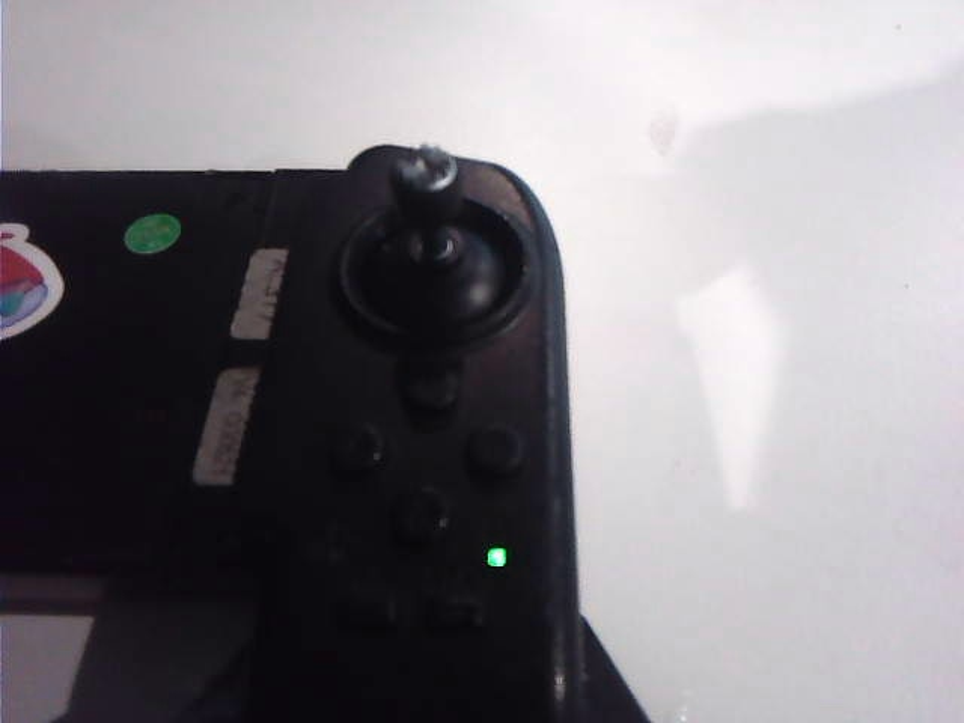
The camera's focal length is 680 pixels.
distance camera to the pinkish sticker @ (32,282) (inches) = 4.7
tip-to-green light @ (497,556) offset (inches) = right by 0.4 / up by 0.8 / back by 0.2
vertical error from the tool axis to the pinkish sticker @ (32,282), wrist view (inches) = up by 1.2
